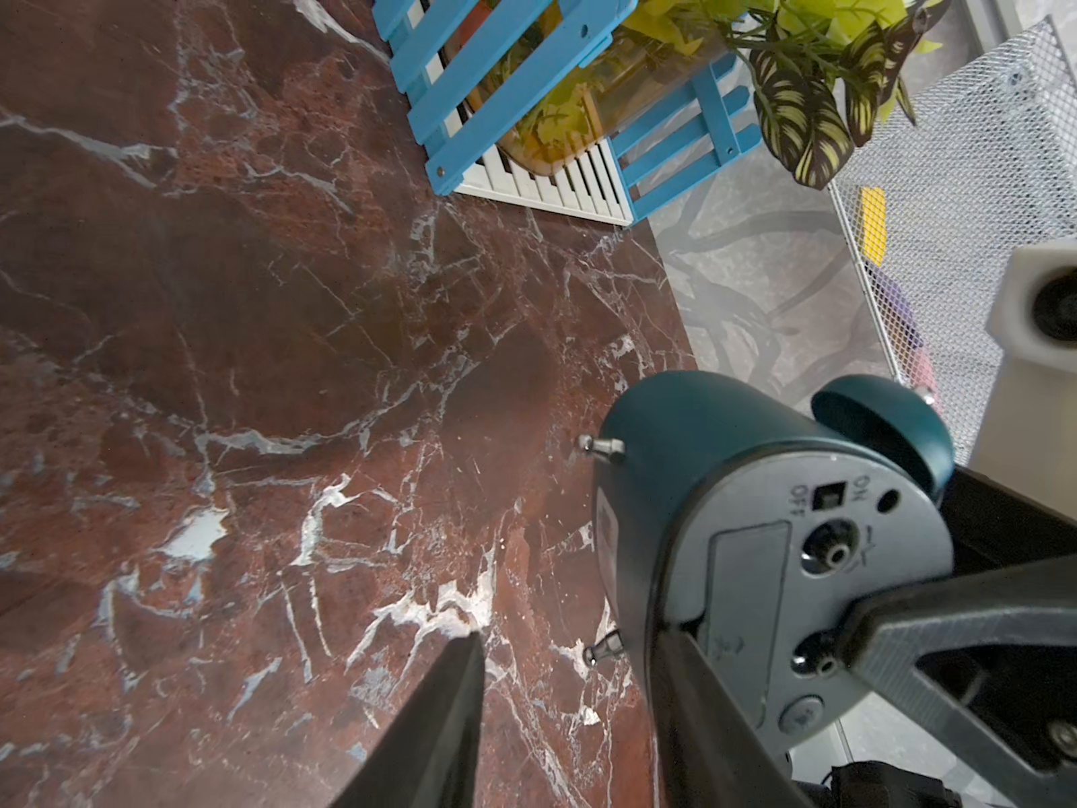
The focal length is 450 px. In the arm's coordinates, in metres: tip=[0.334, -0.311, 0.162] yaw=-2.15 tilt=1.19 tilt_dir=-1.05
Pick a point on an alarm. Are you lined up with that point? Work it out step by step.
Alarm: pixel (680, 433)
Where the gripper would land if it went straight down: (287, 664)
Offset right in the picture: about 0.008 m
Offset up in the picture: about 0.043 m
Picture right, in the arm's axes = (cos(yaw), sin(yaw)) = (cos(-2.15), sin(-2.15)) = (-0.547, -0.837)
Picture up, in the arm's axes = (-sin(yaw), cos(yaw)) = (0.837, -0.547)
Move = offset right * picture right + offset up * picture up = 0.008 * (-0.547, -0.837) + 0.043 * (0.837, -0.547) = (0.032, -0.030) m
New position = tip + move = (0.334, -0.311) + (0.032, -0.030) = (0.366, -0.341) m
Distance to move = sqrt(0.032^2 + (-0.030)^2) = 0.044 m
Lined up (within 0.02 m)? 0.044 >= 0.02, so no
